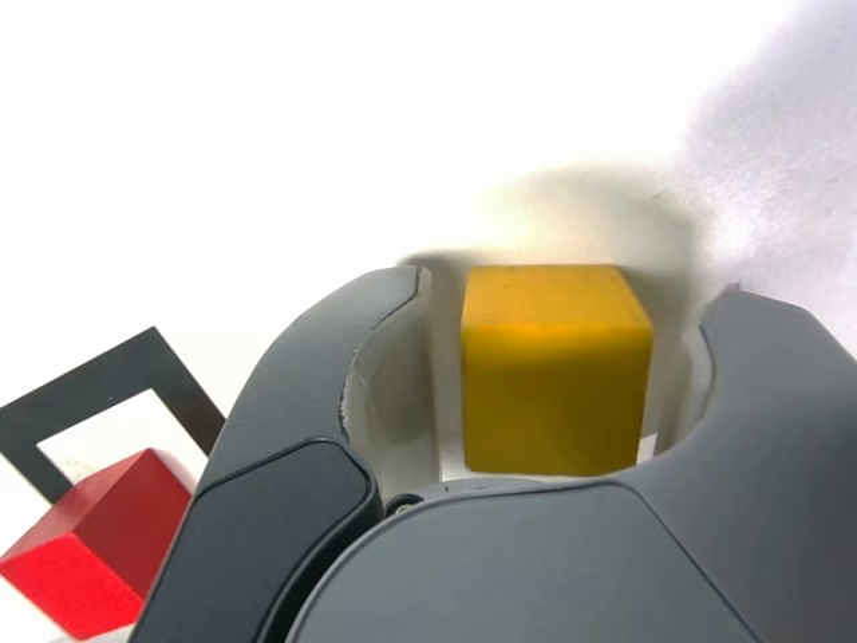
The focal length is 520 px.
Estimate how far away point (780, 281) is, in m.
0.138
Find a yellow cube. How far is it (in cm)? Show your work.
Location: (555, 335)
Edges: (462, 370), (647, 370)
Size in the image = 647 - 462 = 185 px
True size ≈ 3.8 cm
Distance = focal length × true size / size in the image = 520 × 3.8 / 185 = 10.7 cm
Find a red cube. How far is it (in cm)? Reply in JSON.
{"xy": [87, 561], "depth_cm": 16.0}
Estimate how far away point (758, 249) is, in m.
0.136
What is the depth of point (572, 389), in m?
0.110
